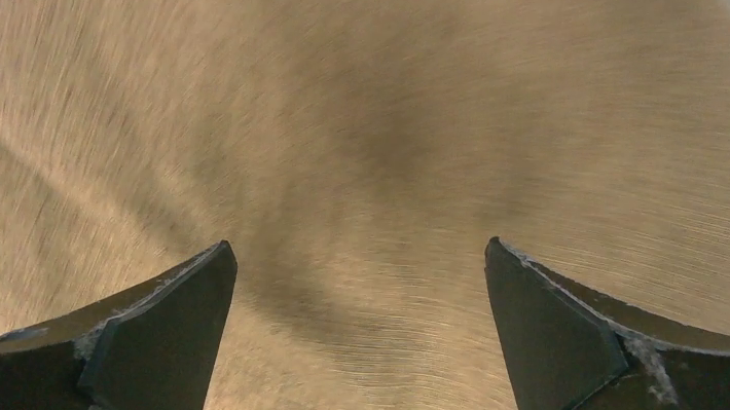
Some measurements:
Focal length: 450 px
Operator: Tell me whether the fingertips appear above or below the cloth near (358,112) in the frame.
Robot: Below.
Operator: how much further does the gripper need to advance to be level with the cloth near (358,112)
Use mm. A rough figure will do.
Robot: Approx. 60 millimetres.
